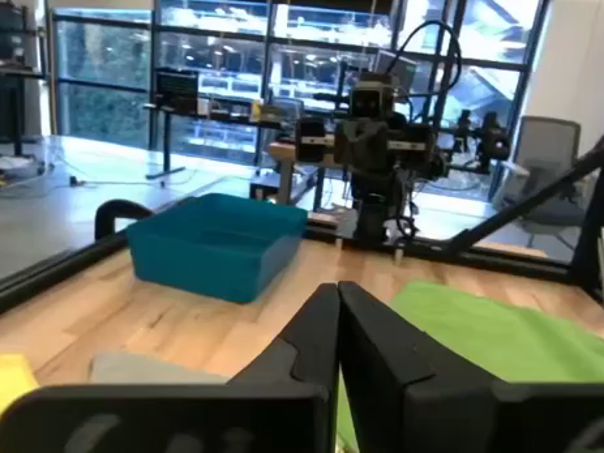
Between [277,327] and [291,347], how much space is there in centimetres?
41.4

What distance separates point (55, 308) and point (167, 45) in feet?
13.059

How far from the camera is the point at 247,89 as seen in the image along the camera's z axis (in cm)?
379.1

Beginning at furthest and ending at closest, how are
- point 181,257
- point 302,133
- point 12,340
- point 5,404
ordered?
point 302,133
point 181,257
point 12,340
point 5,404

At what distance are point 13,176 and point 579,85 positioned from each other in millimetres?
4683

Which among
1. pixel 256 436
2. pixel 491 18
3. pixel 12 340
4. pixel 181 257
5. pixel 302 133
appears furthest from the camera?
pixel 491 18

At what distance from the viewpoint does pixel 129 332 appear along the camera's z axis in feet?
1.403

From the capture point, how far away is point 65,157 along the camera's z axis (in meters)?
4.238

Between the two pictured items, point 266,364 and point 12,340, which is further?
point 12,340

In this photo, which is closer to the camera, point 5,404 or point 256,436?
point 256,436

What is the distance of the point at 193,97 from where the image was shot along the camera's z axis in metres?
3.690

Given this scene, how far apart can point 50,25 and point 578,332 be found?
4.952 meters

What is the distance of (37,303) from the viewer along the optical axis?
458 mm

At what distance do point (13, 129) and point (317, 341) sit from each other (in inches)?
183.47

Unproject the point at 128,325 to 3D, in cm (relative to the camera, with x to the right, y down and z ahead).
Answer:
(-18.3, 10.4, 44.0)

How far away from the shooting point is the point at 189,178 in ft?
13.242

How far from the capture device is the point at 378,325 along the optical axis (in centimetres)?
7.9

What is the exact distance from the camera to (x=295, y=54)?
3.632 m

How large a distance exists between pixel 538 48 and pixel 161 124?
336.8cm

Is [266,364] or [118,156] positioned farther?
[118,156]

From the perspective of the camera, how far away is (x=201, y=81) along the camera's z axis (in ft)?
12.711

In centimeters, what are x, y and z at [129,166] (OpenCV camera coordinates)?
(-174.2, -60.7, 423.8)

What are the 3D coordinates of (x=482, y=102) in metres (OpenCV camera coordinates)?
(1.530, -1.054, 3.598)
